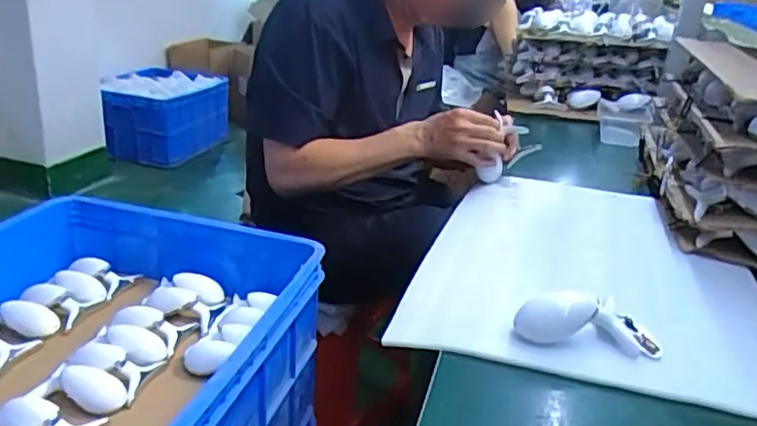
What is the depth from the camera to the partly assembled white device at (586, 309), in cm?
64.0
